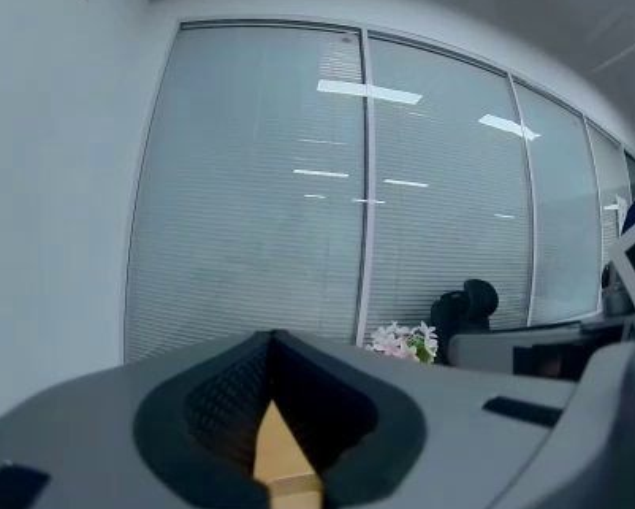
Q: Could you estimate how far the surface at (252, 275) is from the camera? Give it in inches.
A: 38.4 in
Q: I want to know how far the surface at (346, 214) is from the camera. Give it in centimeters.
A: 103.8 cm
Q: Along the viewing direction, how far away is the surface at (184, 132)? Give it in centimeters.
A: 87.9 cm
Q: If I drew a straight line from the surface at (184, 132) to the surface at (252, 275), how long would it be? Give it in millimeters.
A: 725 mm
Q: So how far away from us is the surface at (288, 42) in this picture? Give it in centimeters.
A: 94.5 cm
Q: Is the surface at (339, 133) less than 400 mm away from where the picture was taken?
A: no
